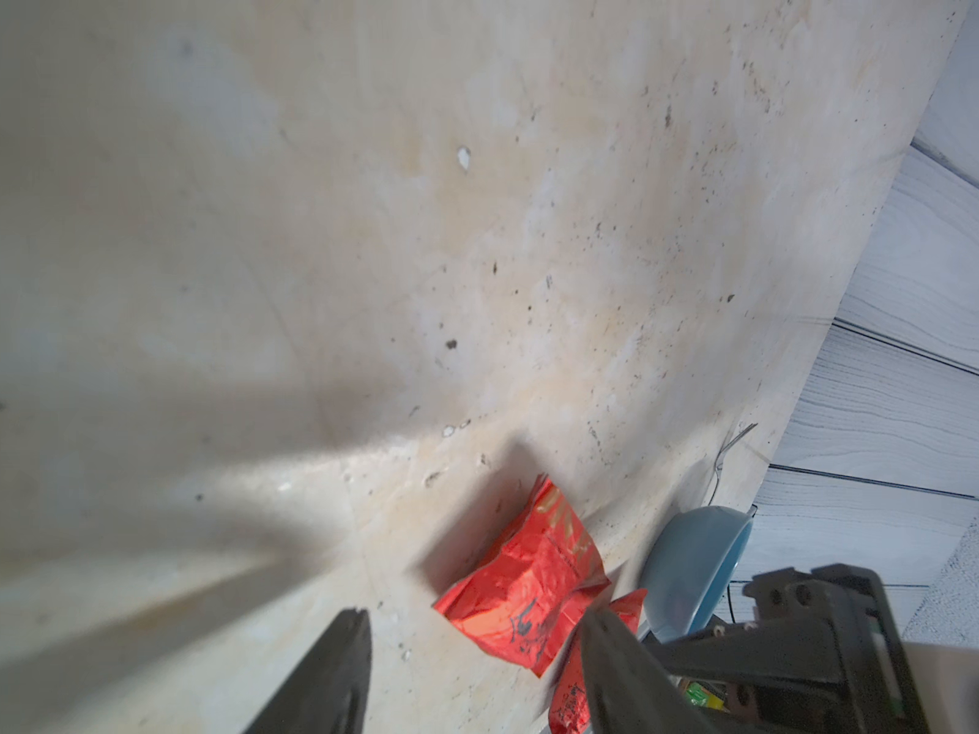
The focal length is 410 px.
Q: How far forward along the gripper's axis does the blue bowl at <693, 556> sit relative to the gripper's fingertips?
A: Roughly 148 mm ahead of the tips.
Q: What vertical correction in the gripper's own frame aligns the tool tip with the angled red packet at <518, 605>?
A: The gripper should go 26 mm down.
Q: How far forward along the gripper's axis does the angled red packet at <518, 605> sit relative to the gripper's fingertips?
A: Roughly 23 mm ahead of the tips.
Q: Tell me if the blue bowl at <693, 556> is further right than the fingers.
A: yes
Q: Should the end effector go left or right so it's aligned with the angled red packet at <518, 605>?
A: Right, I think.
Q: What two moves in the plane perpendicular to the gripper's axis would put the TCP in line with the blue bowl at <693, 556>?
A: The gripper should go 162 mm right and 143 mm down.
